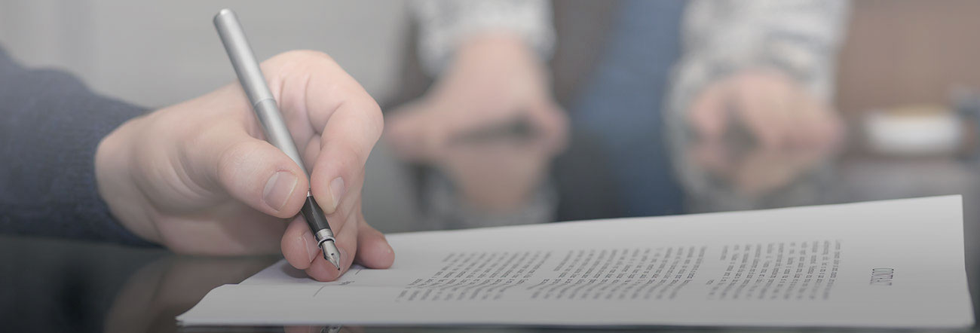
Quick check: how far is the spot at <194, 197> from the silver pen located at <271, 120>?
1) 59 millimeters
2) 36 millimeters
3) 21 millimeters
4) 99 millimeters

1) 59 millimeters

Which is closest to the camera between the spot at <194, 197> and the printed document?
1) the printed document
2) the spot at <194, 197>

1) the printed document

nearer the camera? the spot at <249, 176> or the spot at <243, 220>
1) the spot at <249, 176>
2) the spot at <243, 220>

1) the spot at <249, 176>

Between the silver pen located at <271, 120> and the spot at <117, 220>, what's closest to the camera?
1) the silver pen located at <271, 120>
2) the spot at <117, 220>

1) the silver pen located at <271, 120>

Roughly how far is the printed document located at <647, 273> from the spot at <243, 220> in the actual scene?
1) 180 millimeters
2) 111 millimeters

1) 180 millimeters

